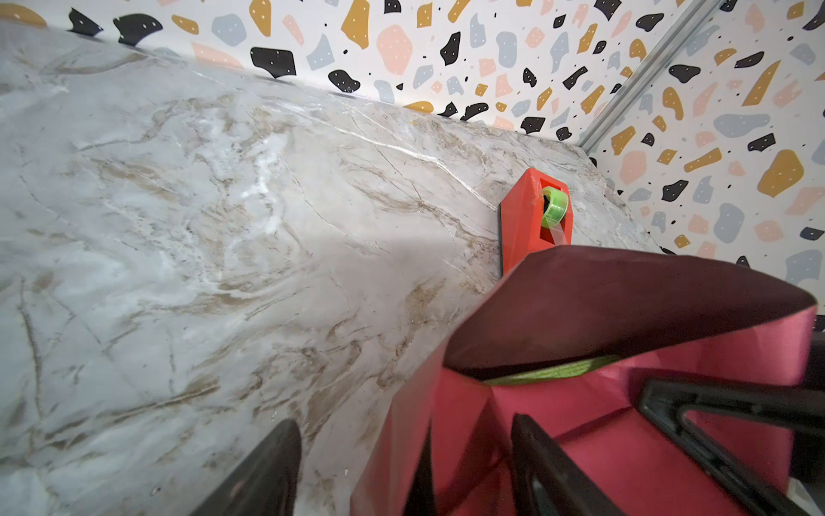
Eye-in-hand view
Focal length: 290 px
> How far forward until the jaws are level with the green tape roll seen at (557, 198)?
25.7 cm
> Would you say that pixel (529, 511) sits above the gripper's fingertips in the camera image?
no
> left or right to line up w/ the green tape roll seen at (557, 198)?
right
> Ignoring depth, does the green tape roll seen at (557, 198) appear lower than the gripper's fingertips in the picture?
no
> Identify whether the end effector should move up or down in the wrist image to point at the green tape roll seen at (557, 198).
up
